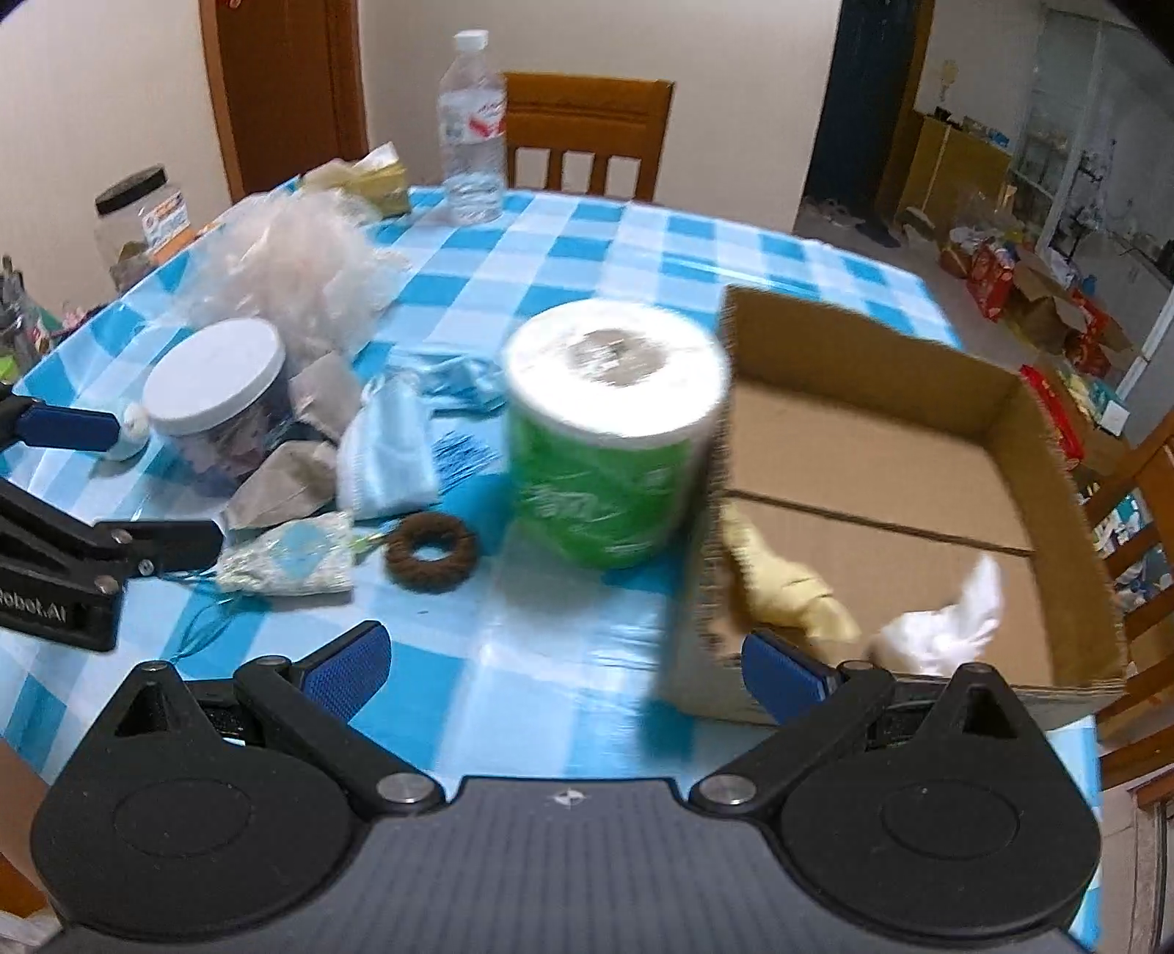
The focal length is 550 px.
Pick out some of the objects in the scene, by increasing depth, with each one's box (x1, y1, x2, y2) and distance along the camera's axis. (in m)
1. white plastic packet: [870, 553, 1004, 677], 0.205 m
2. green tissue canister: [503, 299, 729, 569], 0.209 m
3. brown hair tie: [385, 511, 478, 593], 0.272 m
4. blue face mask: [337, 372, 440, 520], 0.284 m
5. crumpled plastic bag: [172, 190, 409, 374], 0.305 m
6. cardboard box: [661, 288, 1125, 728], 0.320 m
7. blue face mask: [386, 345, 506, 415], 0.336 m
8. clear plastic bottle: [438, 30, 506, 225], 0.420 m
9. wooden chair: [506, 73, 674, 202], 0.759 m

